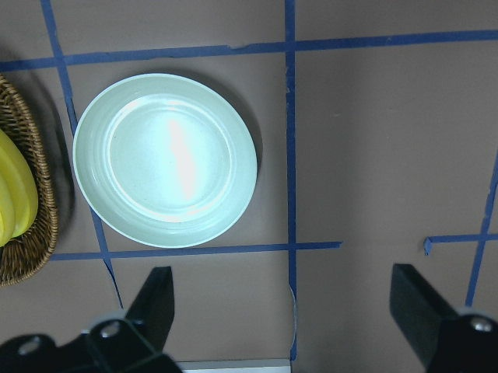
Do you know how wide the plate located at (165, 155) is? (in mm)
196
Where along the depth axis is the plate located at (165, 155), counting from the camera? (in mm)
407
